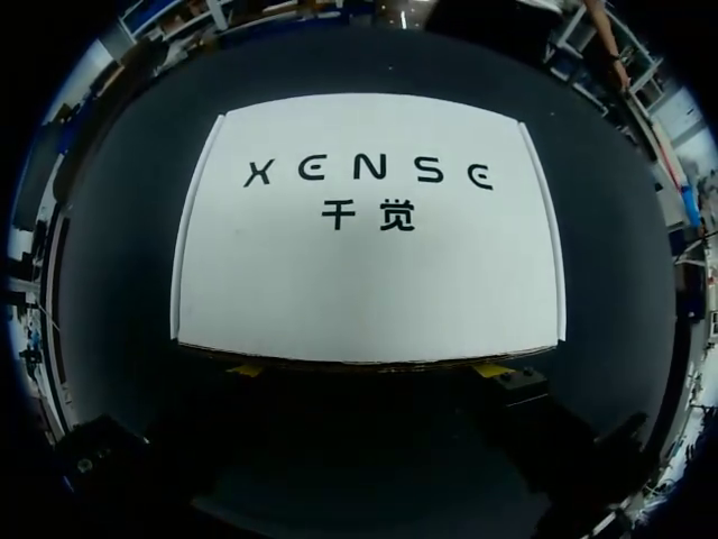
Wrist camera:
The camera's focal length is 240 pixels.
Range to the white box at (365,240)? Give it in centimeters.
The depth is 9.9 cm.
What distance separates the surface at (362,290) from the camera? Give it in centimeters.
The depth is 9.6 cm.
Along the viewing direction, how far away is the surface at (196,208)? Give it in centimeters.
Depth: 10.4 cm.
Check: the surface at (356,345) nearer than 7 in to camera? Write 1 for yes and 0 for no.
1
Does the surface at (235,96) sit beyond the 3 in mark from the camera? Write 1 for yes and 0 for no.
1
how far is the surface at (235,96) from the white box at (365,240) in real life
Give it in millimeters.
Around 229 mm, point to point.
